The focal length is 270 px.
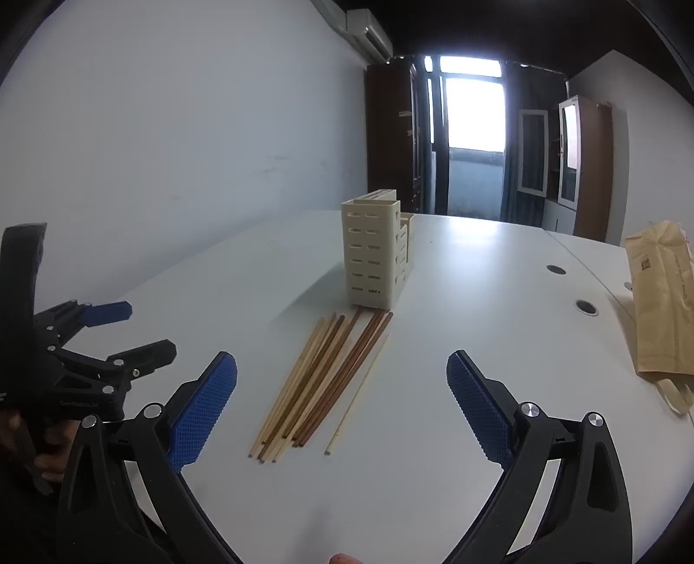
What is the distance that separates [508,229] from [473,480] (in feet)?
2.927

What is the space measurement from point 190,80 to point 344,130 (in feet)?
4.417

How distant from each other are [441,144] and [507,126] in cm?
87.8

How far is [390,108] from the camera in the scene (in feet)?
6.450

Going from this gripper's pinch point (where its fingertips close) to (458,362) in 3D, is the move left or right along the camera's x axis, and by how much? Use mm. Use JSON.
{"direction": "right", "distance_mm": 43}

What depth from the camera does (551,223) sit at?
2.063 m

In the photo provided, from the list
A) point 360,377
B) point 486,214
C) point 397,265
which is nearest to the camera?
point 360,377

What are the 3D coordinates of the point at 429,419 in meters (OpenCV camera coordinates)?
(0.078, 0.130, 0.226)

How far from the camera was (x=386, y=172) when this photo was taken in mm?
2255

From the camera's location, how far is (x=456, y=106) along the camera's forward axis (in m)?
2.541

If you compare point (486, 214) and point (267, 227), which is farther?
point (486, 214)

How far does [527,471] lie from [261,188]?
3.981ft

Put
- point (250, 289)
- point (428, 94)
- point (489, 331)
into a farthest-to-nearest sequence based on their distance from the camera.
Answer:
point (428, 94) > point (250, 289) > point (489, 331)

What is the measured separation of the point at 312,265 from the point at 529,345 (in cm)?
45.7

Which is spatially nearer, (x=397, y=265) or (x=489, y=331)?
(x=489, y=331)

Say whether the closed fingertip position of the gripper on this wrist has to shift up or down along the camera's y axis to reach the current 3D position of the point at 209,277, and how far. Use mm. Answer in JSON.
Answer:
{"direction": "up", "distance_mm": 52}

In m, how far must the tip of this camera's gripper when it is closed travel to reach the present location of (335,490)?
0.132

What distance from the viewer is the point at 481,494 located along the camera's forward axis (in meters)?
0.144

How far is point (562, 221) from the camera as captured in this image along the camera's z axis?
1.802 meters

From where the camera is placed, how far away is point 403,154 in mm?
2116

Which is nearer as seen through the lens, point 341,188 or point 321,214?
point 321,214

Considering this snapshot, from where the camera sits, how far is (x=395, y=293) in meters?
0.417

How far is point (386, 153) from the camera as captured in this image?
2.174 metres

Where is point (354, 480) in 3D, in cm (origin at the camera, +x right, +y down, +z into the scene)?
(0.5, 15.9, 17.4)

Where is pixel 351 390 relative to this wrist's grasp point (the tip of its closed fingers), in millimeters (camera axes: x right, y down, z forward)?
(3, 76, 140)

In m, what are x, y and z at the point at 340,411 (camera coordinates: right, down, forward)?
(-0.007, 0.125, 0.244)

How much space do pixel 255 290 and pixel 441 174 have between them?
3124 mm
